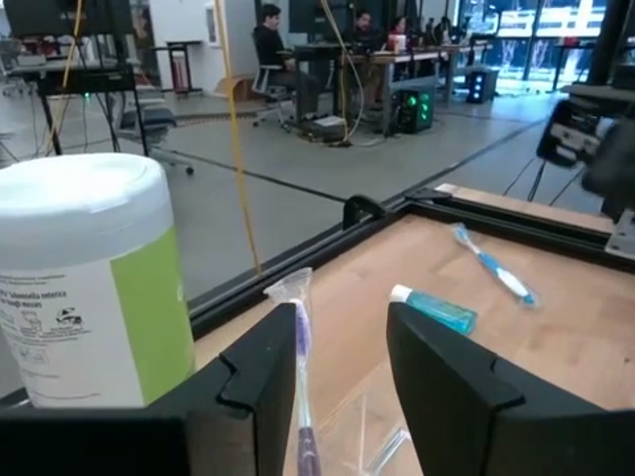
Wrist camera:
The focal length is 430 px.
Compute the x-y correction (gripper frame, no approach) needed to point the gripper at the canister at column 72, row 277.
left: 122mm / down: 32mm
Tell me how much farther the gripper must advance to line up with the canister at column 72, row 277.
94mm
